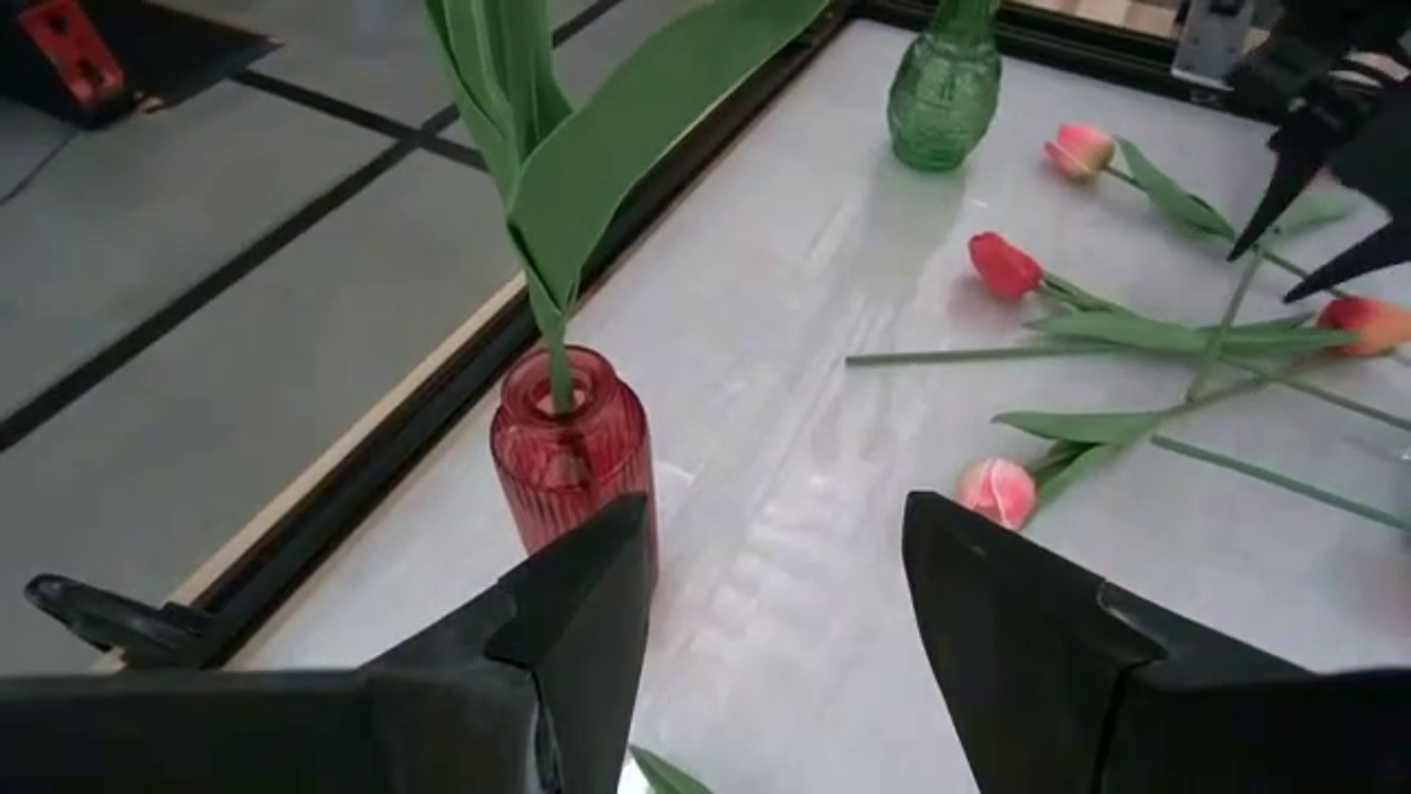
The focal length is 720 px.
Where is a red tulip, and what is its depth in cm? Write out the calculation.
Location: (1363, 316)
Edge pixels: (1364, 298), (1364, 356)
Span in pixels = 356 - 298 = 58 px
True span ≈ 3.3 cm
Distance from the camera = focal length · true span / span in pixels = 720 · 3.3 / 58 = 41.0 cm
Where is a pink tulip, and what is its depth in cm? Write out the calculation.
Location: (1081, 153)
Edge pixels: (1058, 129), (1100, 171)
Span in pixels = √((1100 - 1058)² + (171 - 129)²) = 59 px
True span ≈ 4.3 cm
Distance from the camera = focal length · true span / span in pixels = 720 · 4.3 / 59 = 52.5 cm
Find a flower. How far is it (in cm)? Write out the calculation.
Location: (997, 495)
Edge pixels: (966, 472), (1035, 507)
Span in pixels = √((1035 - 966)² + (507 - 472)²) = 77 px
True span ≈ 3.2 cm
Distance from the camera = focal length · true span / span in pixels = 720 · 3.2 / 77 = 29.9 cm
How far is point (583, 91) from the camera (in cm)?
223.3
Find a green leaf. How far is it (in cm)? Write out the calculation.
Location: (1178, 201)
Edge pixels: (1125, 160), (1218, 235)
Span in pixels = √((1218 - 1125)² + (235 - 160)²) = 119 px
True span ≈ 7.9 cm
Distance from the camera = focal length · true span / span in pixels = 720 · 7.9 / 119 = 47.8 cm
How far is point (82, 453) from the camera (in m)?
1.35
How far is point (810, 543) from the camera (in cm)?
33.5
